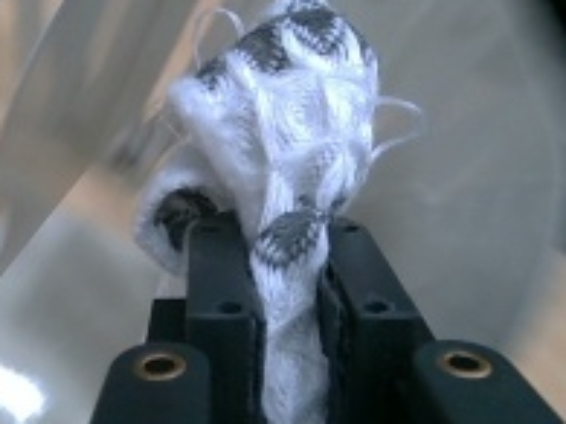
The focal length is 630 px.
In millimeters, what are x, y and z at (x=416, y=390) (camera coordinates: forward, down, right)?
(69, 19, 14)

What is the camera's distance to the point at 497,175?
19.9 cm

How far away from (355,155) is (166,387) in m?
0.048

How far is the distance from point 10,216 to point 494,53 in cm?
17.6

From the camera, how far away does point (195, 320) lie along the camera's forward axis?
7.4 cm

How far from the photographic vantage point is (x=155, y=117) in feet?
0.751

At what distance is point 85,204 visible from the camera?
0.866 ft

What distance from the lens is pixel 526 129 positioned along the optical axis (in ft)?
0.626

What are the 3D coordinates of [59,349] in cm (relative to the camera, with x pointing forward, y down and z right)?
(21.7, 4.9, -7.9)

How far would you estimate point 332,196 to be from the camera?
9.5 centimetres

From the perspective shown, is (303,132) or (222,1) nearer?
(303,132)

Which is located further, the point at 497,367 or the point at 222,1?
the point at 222,1

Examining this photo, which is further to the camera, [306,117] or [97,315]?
[97,315]

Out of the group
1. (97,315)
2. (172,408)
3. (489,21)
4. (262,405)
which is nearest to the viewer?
(172,408)

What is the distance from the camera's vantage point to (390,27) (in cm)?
18.9

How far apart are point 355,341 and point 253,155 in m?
0.032

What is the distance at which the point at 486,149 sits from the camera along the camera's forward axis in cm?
19.8

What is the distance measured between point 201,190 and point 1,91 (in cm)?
21.9

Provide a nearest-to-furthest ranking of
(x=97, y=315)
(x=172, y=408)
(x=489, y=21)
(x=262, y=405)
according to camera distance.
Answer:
(x=172, y=408), (x=262, y=405), (x=489, y=21), (x=97, y=315)

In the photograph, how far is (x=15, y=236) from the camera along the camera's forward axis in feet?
0.766

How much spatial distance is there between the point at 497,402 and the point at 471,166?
145mm

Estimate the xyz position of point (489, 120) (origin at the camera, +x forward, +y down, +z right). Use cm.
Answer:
(19.4, -2.7, 6.1)

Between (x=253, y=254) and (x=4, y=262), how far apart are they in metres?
0.169
